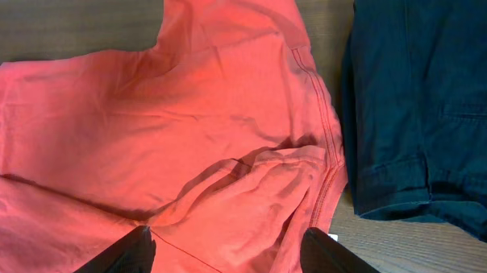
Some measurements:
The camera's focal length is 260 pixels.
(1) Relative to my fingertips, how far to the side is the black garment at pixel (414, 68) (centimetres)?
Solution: 17.7 to the right
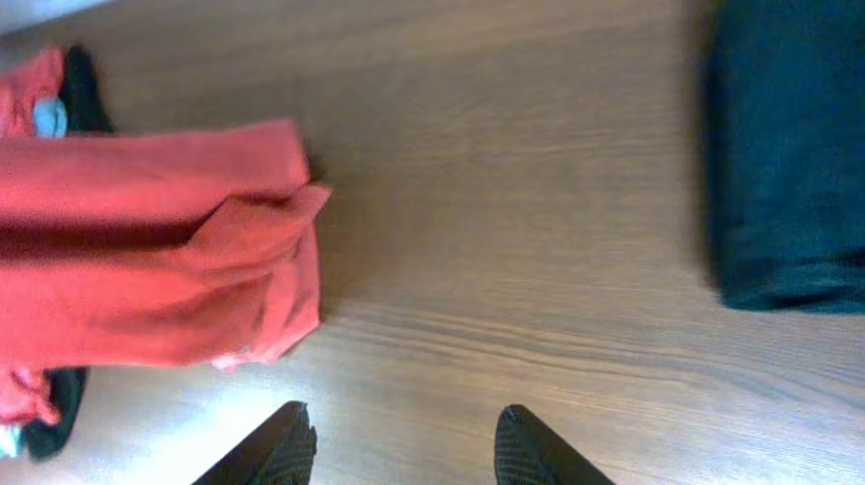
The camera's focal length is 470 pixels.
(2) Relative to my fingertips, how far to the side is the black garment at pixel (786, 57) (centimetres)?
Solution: 22.4 to the right
